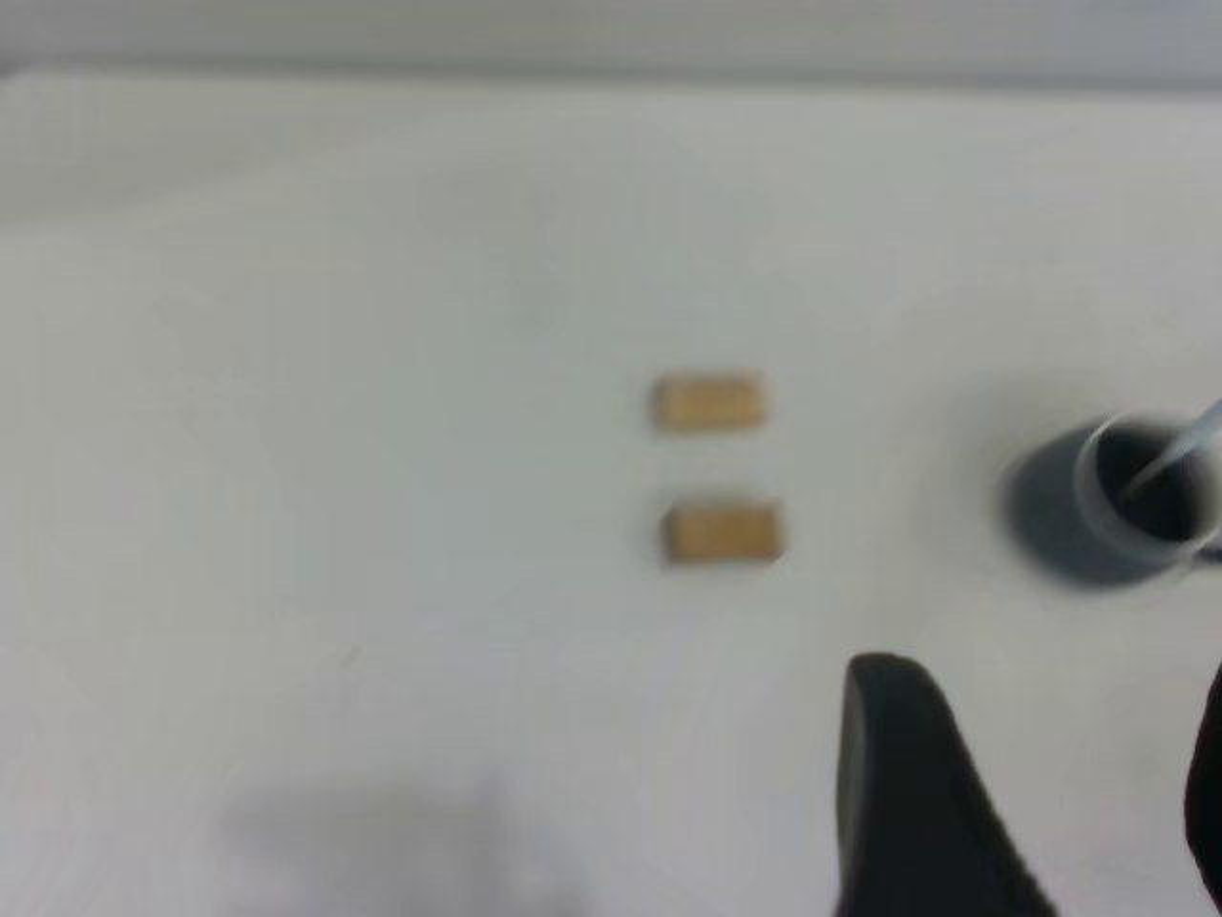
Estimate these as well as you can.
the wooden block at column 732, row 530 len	6.4 cm
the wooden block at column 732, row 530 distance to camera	63.7 cm
